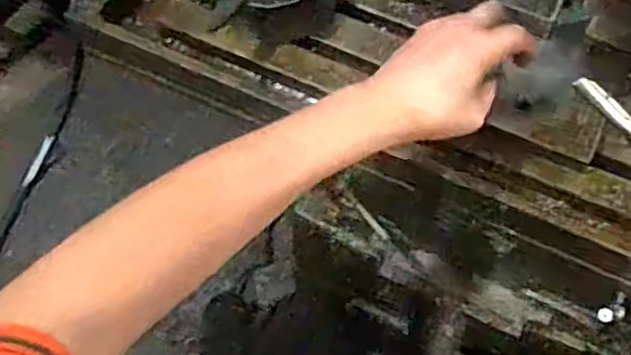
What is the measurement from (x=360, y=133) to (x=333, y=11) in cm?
23.8

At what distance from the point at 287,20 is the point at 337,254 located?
0.846 ft

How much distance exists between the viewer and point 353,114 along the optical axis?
0.39 metres

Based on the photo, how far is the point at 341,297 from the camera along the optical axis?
706 millimetres

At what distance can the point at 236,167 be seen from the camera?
1.209ft

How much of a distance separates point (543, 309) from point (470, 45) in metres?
0.33

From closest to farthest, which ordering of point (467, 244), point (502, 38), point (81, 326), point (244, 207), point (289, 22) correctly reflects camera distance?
point (81, 326) < point (244, 207) < point (502, 38) < point (289, 22) < point (467, 244)

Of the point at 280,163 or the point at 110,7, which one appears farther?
the point at 110,7

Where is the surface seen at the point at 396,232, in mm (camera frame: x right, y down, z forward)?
(83, 55, 669)

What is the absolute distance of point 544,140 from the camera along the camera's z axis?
1.685 ft

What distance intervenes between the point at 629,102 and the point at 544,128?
0.08m

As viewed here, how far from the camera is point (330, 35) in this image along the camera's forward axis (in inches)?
23.53

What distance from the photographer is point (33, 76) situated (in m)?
0.73

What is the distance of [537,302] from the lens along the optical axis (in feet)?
2.05

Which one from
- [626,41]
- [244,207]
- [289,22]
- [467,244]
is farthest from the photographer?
[467,244]

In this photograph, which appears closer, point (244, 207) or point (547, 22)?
point (244, 207)

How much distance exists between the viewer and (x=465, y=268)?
0.65 meters

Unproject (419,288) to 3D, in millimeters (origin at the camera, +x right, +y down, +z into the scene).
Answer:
(107, 112, 672)

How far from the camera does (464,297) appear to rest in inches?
25.71

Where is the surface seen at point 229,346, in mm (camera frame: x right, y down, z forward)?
(-84, 171, 695)

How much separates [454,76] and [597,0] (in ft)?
0.67

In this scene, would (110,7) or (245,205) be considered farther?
(110,7)

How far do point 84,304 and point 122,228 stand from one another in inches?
1.54
